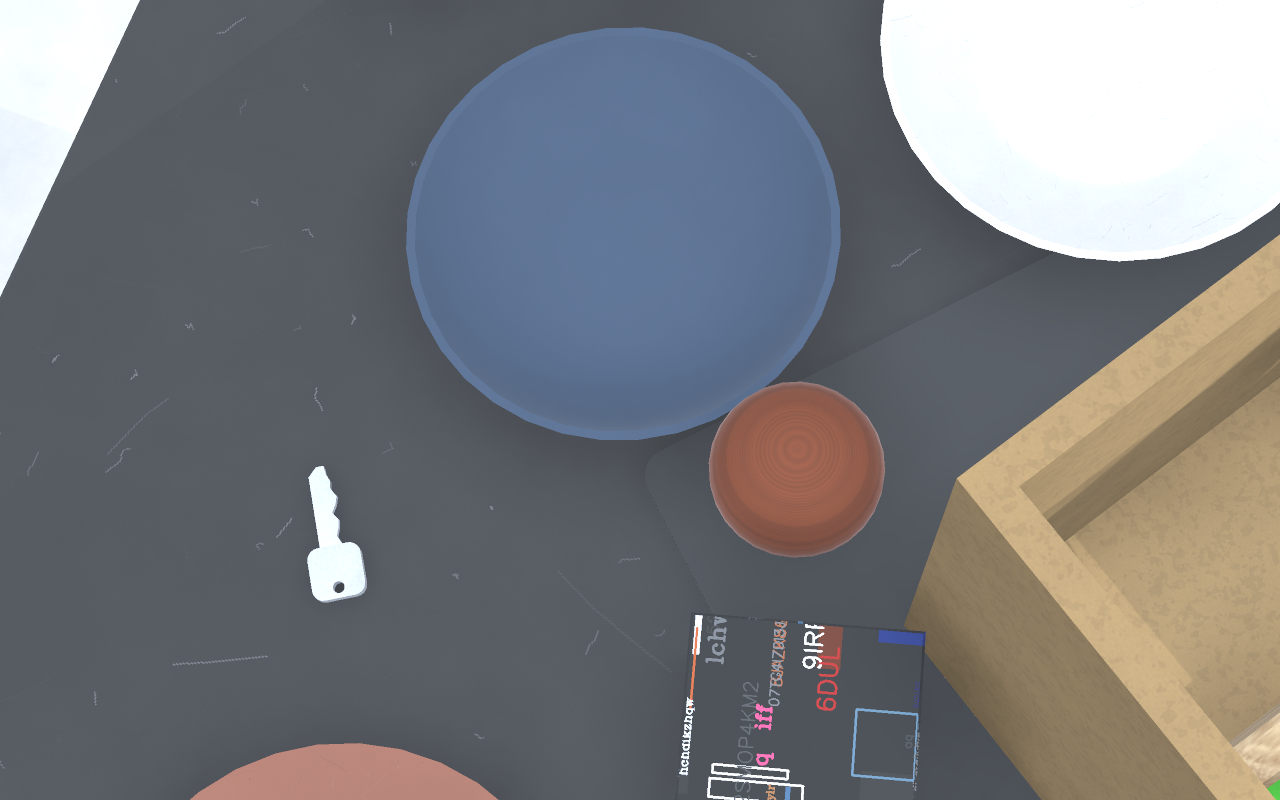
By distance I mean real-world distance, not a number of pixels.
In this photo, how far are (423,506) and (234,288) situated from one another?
104mm

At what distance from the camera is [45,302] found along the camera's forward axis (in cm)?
78.4

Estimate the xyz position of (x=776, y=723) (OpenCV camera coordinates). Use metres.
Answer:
(0.040, 0.094, 0.650)

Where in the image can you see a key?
(332, 551)

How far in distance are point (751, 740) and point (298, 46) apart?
1.030 ft

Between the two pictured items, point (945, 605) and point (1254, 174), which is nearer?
point (945, 605)

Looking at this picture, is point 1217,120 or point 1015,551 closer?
point 1015,551

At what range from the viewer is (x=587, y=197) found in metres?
0.778

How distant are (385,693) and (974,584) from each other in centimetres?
23.7

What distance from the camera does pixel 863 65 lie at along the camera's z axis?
2.587 feet

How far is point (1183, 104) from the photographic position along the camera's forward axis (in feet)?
2.532

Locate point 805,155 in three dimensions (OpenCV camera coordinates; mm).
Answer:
(56, -83, 756)

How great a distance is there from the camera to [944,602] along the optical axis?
0.643 m

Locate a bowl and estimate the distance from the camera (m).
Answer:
[623,233], 0.774 m

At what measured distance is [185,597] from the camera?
75.4 cm

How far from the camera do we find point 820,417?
2.297 ft

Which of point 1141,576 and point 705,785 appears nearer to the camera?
point 705,785

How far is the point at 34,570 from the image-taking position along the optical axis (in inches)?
29.90

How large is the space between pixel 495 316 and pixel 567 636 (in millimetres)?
112
